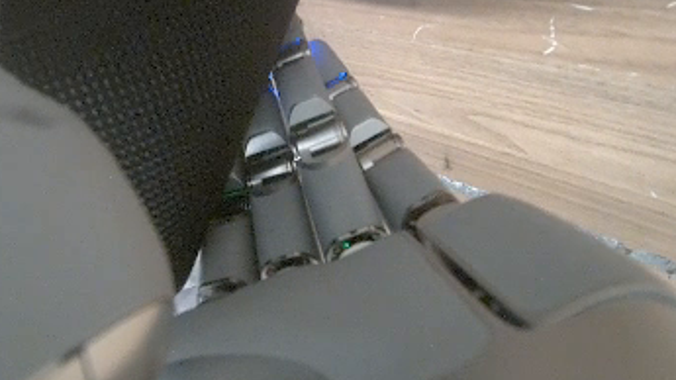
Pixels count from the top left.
the spot at column 596, row 49–the spot at column 637, row 222 distance (metres):
0.132
d(the spot at column 441, row 153, the spot at column 506, row 79) (metres):
0.105
camera range to the spot at column 441, row 153 (metres):
0.321
the spot at column 414, row 12–the spot at column 549, row 106 distance (metres):
0.076
estimated depth of the spot at column 596, row 49 (metres):
0.181
distance camera to the spot at column 414, row 12 (metres):
0.208
